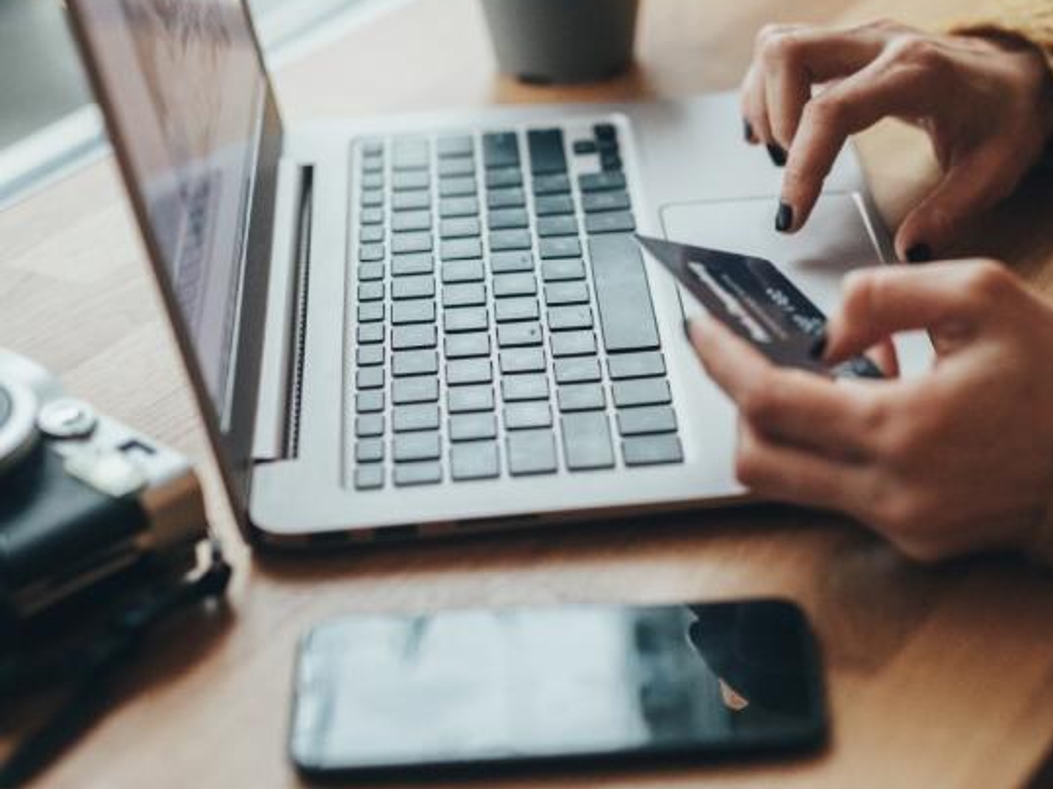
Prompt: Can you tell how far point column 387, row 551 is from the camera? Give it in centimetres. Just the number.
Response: 77.1

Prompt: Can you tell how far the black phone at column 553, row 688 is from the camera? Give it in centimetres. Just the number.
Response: 71.7

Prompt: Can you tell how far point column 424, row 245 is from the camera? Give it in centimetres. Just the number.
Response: 89.1

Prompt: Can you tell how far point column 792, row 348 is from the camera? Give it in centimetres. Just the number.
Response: 78.1

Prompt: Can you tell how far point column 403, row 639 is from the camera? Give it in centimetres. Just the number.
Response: 73.4

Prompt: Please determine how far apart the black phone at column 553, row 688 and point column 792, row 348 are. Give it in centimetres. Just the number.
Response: 14.2

